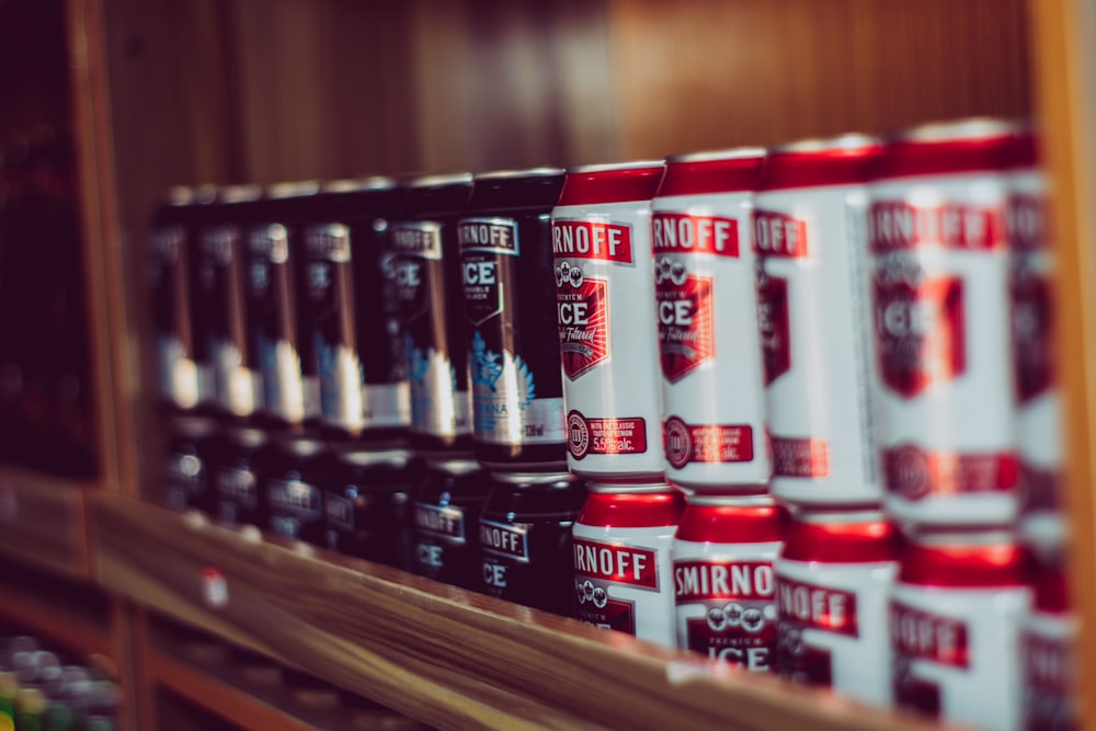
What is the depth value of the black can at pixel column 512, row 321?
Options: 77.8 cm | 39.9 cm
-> 77.8 cm
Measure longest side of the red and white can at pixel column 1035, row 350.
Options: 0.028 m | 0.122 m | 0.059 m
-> 0.122 m
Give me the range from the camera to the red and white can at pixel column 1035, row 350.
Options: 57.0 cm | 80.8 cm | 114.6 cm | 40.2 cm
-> 57.0 cm
